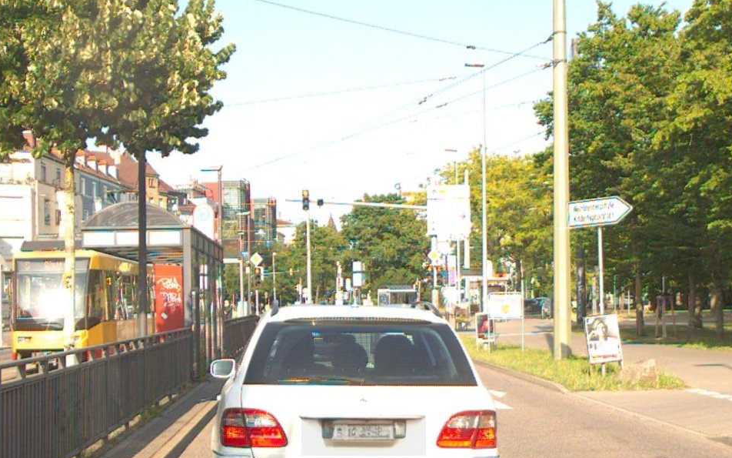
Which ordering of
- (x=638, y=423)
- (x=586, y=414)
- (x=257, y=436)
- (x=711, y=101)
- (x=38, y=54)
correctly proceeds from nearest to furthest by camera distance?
(x=257, y=436) < (x=38, y=54) < (x=638, y=423) < (x=586, y=414) < (x=711, y=101)

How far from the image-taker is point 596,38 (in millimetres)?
46135

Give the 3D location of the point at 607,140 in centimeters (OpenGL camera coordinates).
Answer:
(799, 277, -4175)

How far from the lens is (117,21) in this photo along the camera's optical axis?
40.8ft

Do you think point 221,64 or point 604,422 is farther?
point 604,422

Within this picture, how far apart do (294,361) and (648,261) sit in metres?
35.2

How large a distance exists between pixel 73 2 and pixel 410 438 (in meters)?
7.11

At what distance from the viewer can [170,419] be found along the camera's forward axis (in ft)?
48.2

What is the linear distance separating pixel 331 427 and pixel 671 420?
414 inches

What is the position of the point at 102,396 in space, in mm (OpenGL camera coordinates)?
(-2490, -1507, -11588)

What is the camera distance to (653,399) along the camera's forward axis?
19577 mm

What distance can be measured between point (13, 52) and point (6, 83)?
0.99 ft

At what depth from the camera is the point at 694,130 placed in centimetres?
3087

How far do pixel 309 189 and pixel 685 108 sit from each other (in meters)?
23.4

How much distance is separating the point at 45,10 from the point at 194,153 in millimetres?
2169

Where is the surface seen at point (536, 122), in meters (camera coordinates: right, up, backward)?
(6.51, 3.88, -48.18)

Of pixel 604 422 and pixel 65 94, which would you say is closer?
pixel 65 94

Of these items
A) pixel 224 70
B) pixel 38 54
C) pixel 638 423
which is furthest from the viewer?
pixel 638 423

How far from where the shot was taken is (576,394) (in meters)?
21.7

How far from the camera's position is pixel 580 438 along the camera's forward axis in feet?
46.9

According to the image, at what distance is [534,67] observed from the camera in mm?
31573

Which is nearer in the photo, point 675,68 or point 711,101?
point 711,101

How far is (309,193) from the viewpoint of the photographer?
51.6 m
